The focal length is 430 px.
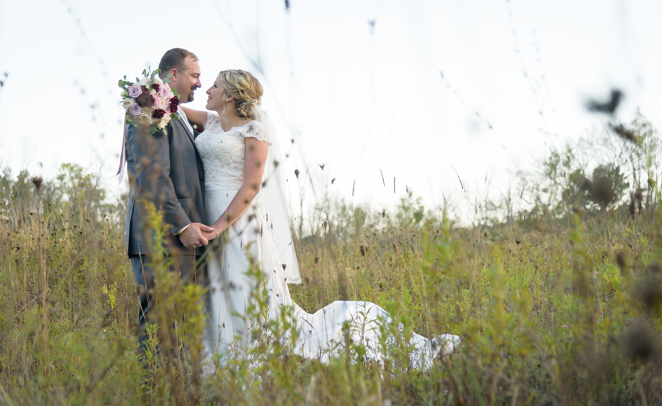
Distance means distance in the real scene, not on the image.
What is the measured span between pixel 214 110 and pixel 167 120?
86 centimetres

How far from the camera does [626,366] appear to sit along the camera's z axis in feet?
5.98

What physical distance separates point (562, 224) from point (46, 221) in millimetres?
8147

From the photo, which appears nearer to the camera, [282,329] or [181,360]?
[282,329]

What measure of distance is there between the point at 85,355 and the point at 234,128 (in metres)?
2.09

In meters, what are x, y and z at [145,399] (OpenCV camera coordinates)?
(-0.90, 0.95, 2.08)

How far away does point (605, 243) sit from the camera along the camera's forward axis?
432 centimetres

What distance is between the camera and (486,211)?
153 inches

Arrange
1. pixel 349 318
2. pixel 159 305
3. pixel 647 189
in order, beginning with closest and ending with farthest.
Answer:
pixel 159 305
pixel 647 189
pixel 349 318

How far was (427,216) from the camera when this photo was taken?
5719mm

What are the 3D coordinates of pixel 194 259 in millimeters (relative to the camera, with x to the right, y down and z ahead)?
(-846, 354, 2658)

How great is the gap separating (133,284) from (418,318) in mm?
3006

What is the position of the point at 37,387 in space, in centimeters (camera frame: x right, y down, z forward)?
(-151, 95, 220)

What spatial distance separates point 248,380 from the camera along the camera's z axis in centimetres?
157

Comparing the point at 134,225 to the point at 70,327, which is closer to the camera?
the point at 134,225

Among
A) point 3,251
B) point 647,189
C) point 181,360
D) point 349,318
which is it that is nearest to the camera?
point 647,189

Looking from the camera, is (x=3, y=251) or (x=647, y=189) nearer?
(x=647, y=189)

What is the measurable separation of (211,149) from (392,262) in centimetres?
201

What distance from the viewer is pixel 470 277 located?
375 centimetres

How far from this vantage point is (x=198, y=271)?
2.49 metres

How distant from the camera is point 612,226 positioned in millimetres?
5863

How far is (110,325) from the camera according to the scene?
12.0 ft

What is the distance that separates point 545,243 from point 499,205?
1157 millimetres
